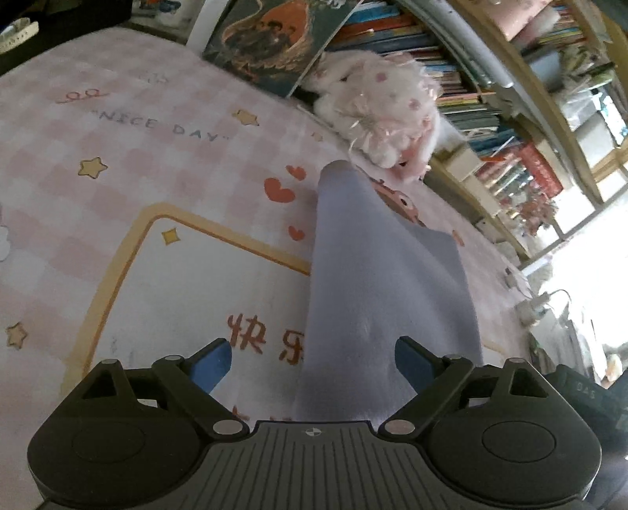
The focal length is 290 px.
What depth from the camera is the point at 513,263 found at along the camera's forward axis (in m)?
0.691

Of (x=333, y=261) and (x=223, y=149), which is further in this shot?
(x=223, y=149)

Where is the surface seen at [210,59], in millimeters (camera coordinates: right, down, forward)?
(-164, -331, 351)

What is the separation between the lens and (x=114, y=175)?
18.5cm

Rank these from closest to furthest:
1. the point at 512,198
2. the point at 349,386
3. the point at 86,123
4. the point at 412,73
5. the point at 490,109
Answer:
the point at 349,386 → the point at 86,123 → the point at 412,73 → the point at 490,109 → the point at 512,198

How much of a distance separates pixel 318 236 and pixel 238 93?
0.893ft

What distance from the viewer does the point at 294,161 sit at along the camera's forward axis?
32.2 centimetres

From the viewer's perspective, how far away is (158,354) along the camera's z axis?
149mm

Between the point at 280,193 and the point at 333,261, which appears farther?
the point at 280,193

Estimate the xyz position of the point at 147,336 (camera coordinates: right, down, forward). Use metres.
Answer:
(-0.099, 0.039, 0.150)

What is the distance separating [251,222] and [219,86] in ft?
0.803

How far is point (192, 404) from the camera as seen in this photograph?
0.067m

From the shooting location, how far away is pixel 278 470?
0.047 metres

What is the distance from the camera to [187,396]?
0.231 feet

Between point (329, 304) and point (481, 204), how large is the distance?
0.568 metres

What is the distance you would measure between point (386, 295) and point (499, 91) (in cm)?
65.9

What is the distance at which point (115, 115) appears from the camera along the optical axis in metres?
0.212

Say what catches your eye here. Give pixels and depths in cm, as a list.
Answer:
- pink printed bed sheet [129,165]: 19.8 cm
- large picture book [271,43]: 33.3 cm
- pale blue garment [376,283]: 19.8 cm
- fluffy pink-and-white plush toy [384,114]: 37.5 cm
